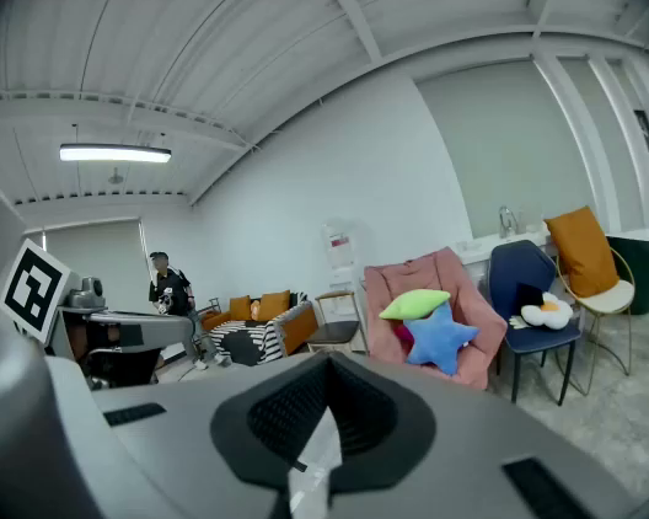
What's the camera's distance to the surface at <424, 297> in m?
0.85
What's the camera's distance to the surface at <273, 193> in m?
2.27
What's the camera's distance to the star pillow @ <439, 337> in m?
0.71
What's the camera's distance to the surface at <263, 317> in m?
2.31
What's the camera's distance to the surface at <173, 370> in m?
2.05
